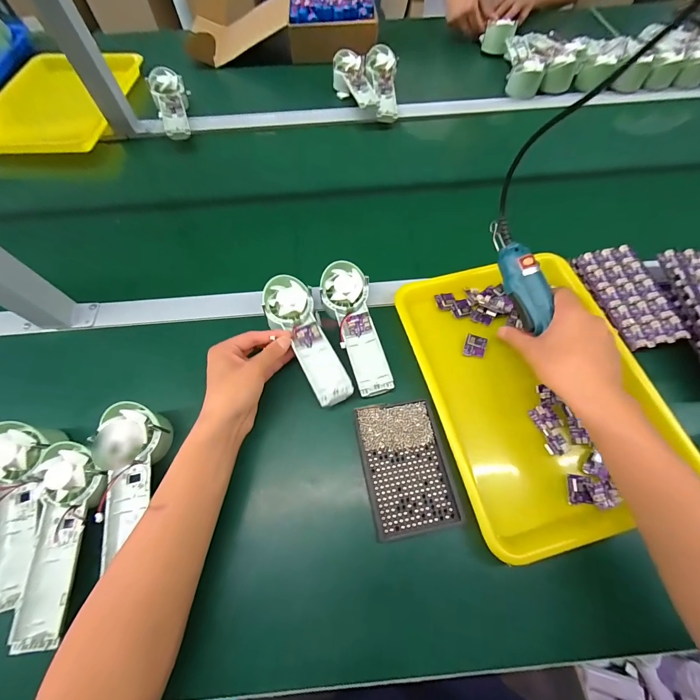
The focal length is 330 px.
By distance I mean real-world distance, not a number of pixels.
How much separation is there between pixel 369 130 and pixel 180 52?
47.3 centimetres

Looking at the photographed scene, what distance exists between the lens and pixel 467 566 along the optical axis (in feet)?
1.187

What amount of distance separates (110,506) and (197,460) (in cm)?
11.9

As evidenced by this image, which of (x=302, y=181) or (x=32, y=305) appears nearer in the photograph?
(x=32, y=305)

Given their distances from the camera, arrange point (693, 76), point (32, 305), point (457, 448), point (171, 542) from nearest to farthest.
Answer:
point (171, 542), point (457, 448), point (32, 305), point (693, 76)

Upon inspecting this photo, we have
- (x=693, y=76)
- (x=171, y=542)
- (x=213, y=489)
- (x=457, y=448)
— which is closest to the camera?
(x=171, y=542)

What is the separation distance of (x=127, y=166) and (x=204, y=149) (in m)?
0.160

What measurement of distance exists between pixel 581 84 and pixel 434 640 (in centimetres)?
97.3

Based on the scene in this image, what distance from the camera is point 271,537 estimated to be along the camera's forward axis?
36.0 centimetres

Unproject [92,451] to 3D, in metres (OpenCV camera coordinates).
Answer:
(-0.277, 0.109, 0.356)

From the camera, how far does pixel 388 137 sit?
2.188 feet

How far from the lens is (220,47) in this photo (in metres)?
0.709

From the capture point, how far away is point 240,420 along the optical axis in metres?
0.345

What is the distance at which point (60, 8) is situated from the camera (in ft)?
1.583

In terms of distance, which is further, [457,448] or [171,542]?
[457,448]

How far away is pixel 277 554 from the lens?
0.354m

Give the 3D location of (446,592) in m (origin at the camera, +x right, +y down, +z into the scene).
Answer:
(0.103, 0.258, 0.353)

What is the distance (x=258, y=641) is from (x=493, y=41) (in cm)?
111.7

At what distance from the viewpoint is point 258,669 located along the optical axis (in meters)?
0.309

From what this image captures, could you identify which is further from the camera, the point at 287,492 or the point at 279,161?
the point at 279,161

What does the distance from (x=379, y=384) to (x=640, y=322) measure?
0.336 meters

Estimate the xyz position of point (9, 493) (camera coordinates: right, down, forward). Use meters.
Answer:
(-0.360, 0.152, 0.350)

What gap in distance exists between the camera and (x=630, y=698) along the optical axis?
71.3 cm
